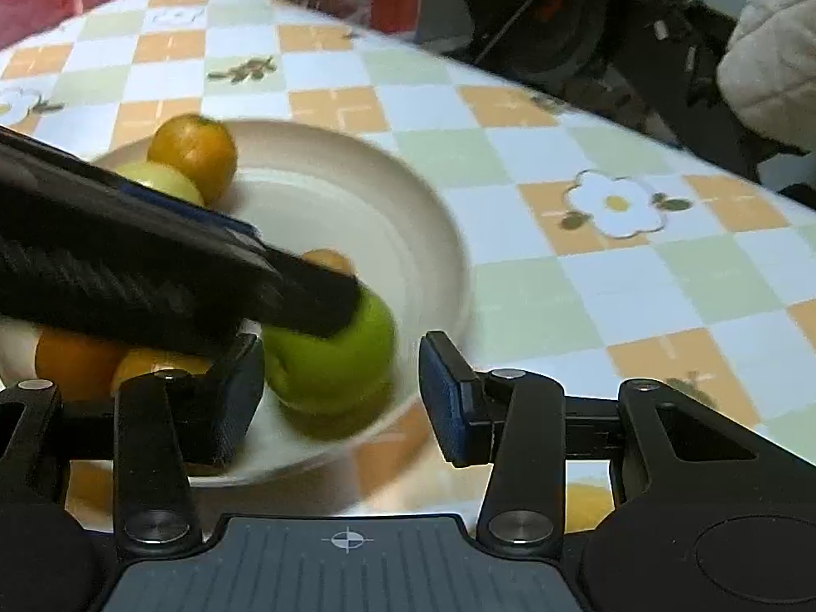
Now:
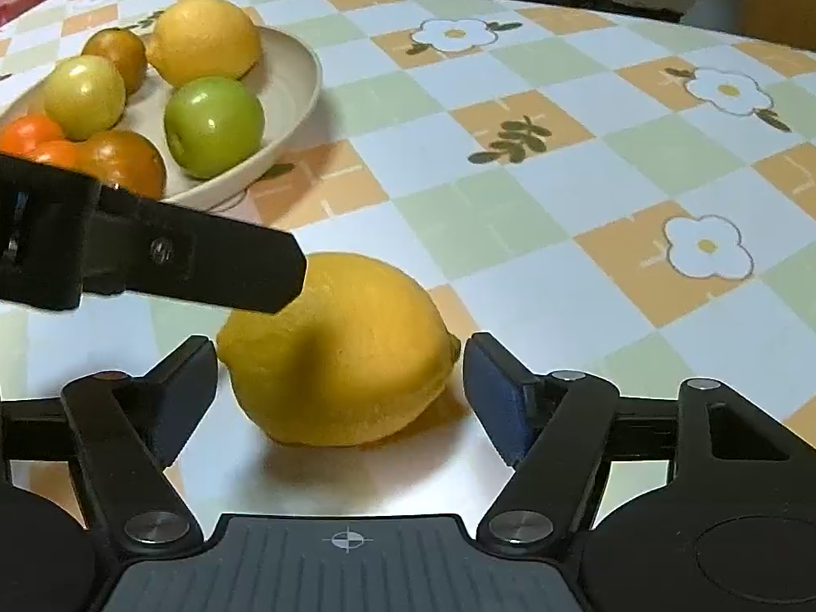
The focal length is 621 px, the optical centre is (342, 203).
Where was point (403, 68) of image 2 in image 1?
[554, 250]
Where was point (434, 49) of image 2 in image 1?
[592, 225]
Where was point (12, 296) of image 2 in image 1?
on the gripper
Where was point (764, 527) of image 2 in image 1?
on the gripper
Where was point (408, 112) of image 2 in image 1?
[558, 335]
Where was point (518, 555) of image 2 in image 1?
on the gripper
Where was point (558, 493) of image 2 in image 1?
on the gripper
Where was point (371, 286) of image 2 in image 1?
out of view
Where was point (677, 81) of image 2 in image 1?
out of view
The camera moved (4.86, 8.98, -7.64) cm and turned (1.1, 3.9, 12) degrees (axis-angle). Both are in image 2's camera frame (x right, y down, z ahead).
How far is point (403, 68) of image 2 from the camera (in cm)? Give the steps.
Same point in image 1: (554, 250)
Lens distortion: too large to triangulate
Depth ≈ 36.6 cm
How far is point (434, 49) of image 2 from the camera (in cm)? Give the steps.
Same point in image 1: (592, 225)
Lens distortion: too large to triangulate
Depth ≈ 38.0 cm
